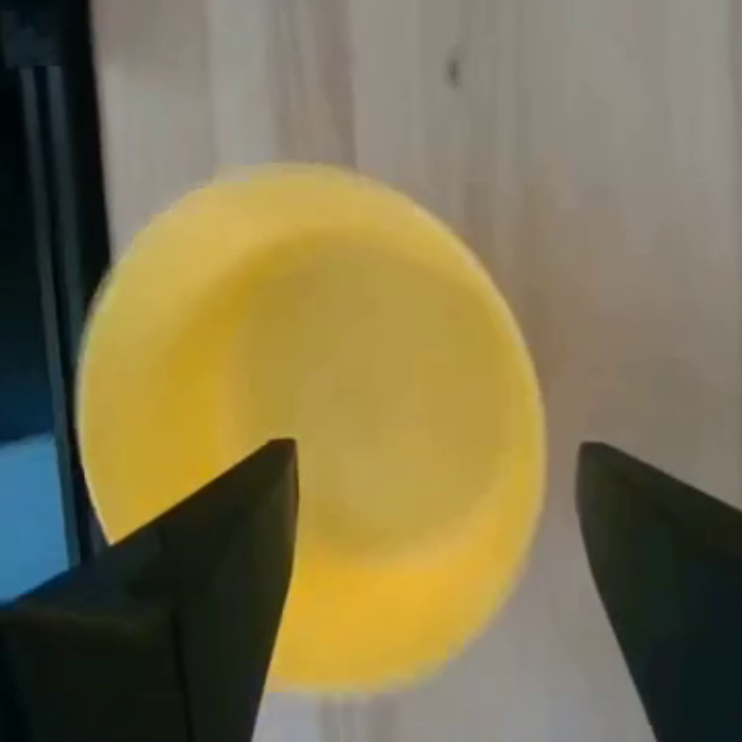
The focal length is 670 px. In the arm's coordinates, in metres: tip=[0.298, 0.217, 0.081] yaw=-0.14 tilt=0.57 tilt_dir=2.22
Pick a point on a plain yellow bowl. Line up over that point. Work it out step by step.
Plain yellow bowl: pixel (306, 320)
Where the gripper would land: (490, 467)
Offset right in the picture ≈ -0.037 m
Offset up in the picture ≈ 0.030 m
Picture right, in the arm's axes = (cos(yaw), sin(yaw)) = (cos(-0.14), sin(-0.14)) = (0.990, -0.140)
Picture up, in the arm's axes = (-sin(yaw), cos(yaw)) = (0.140, 0.990)
Move = offset right × picture right + offset up × picture up = -0.037 × (0.990, -0.140) + 0.030 × (0.140, 0.990) = (-0.032, 0.035) m
New position = tip + move = (0.298, 0.217) + (-0.032, 0.035) = (0.266, 0.252) m
Distance to move = √((-0.032)² + 0.035²) = 0.047 m
Lined up to begin with (within 0.02 m)? 0.047 ≥ 0.02, so no
